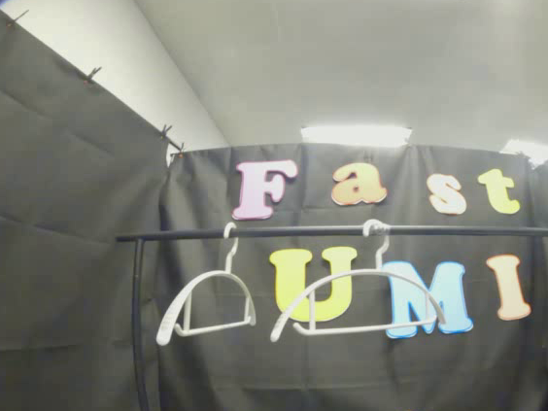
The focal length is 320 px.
At what distance from the camera does the spot at pixel column 480, row 135 appear?
=> 250.0 centimeters
depth from camera for the thin black metal rail at column 356, row 230
=> 52.1 centimeters
From the thin black metal rail at column 356, row 230, how far is the spot at pixel column 400, row 407?
=> 78.7 centimeters
Under 50 centimeters from the camera, the spot at pixel column 62, row 212? Yes or no?
=> No
Quick one: the spot at pixel column 442, row 52 nearer the lens than the spot at pixel column 504, row 247? Yes or no?
=> No
